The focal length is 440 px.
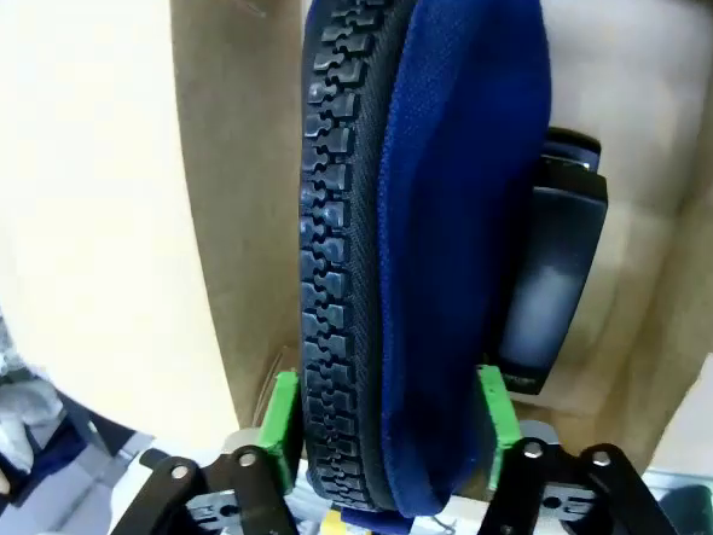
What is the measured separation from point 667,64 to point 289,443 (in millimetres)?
195

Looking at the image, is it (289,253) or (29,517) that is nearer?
(289,253)

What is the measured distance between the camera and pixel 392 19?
77 mm

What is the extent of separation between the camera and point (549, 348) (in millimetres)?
168

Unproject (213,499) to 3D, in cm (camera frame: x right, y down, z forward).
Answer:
(-3.3, 5.3, 8.8)

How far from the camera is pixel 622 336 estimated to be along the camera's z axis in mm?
194

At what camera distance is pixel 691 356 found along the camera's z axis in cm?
12.7

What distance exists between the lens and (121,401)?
0.711ft

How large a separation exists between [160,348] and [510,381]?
15.8cm

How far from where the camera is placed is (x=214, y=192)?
0.15 metres

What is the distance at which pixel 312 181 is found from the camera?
0.285 feet

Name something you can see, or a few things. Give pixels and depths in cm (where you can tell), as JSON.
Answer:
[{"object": "black stapler", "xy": [557, 289], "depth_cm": 15.0}, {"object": "navy zip pouch", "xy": [450, 227]}]

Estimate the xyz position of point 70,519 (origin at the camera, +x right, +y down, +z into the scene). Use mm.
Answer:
(-2431, 2091, 2695)

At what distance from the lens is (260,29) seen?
0.499ft

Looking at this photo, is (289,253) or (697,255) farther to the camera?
(289,253)

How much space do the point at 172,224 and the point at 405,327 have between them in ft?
0.31

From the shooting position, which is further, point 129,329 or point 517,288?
point 129,329

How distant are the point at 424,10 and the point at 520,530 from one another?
107 millimetres
